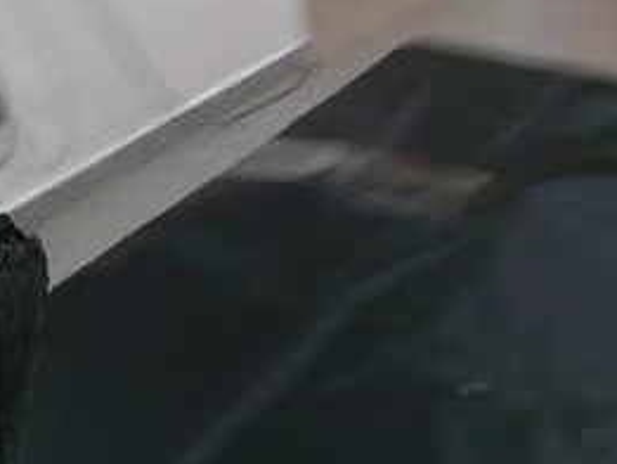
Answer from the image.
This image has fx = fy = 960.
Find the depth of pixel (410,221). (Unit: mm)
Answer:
607 millimeters.
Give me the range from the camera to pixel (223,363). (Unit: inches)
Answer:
Its depth is about 19.7 inches.
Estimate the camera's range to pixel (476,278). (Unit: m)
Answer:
Roughly 0.545 meters.
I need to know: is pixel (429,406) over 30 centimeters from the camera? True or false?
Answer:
true
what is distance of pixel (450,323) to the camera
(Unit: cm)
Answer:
About 51.1 centimeters from the camera.
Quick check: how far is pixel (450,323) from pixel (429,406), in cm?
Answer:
Estimated: 6.4 centimeters.
